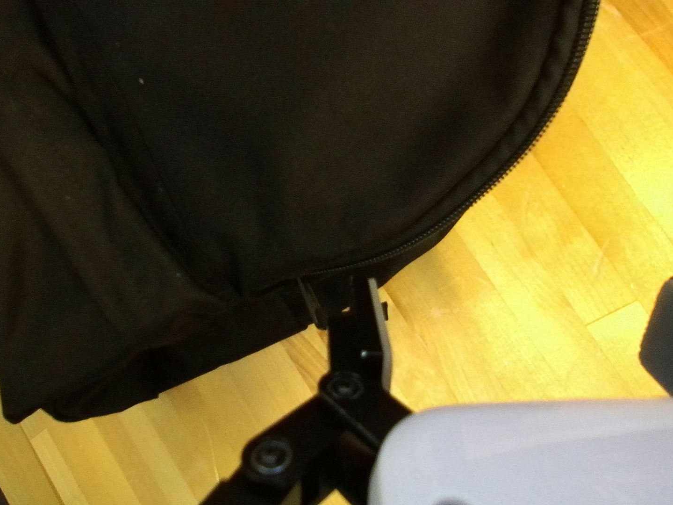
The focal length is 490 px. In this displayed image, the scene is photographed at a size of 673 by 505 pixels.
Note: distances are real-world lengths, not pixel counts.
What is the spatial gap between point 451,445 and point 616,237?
237 mm

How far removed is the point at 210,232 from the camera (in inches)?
8.53

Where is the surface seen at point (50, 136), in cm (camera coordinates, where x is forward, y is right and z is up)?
(22.2, -13.3, 5.4)

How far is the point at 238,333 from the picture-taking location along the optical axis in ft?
1.013

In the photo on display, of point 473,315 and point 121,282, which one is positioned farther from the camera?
point 473,315

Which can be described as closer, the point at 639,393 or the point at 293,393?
the point at 639,393

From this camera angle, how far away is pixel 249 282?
0.215m

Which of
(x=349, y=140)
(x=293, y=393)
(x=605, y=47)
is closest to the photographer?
(x=349, y=140)

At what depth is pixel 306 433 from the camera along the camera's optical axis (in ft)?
0.328

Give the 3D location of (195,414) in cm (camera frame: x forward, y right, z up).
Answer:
(36.9, -10.9, -12.5)

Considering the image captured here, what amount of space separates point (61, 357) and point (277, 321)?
121 mm

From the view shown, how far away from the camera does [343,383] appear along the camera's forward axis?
0.107 m

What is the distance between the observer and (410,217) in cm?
19.2

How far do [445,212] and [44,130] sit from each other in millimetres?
185

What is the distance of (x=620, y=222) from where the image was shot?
267 millimetres

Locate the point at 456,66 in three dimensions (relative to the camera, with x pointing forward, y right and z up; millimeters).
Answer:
(183, 43, 68)

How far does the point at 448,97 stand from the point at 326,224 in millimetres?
66

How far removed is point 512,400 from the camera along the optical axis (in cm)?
29.4

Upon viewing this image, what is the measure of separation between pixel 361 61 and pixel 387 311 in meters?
0.161

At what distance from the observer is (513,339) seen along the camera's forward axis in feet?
0.952

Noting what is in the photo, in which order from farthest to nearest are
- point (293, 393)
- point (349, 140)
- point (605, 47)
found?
point (293, 393) > point (605, 47) > point (349, 140)

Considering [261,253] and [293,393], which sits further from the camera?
[293,393]

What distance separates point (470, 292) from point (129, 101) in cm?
21.0
